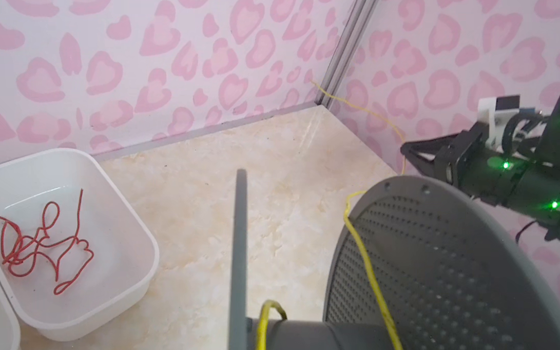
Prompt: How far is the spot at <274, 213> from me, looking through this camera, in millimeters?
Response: The depth is 602 millimeters.

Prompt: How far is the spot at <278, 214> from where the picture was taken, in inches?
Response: I'd say 23.7 inches.

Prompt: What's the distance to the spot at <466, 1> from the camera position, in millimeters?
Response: 710 millimeters from the camera.

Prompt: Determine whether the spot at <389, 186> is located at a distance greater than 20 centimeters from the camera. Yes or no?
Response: No.

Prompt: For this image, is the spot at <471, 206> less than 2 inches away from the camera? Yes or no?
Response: No.

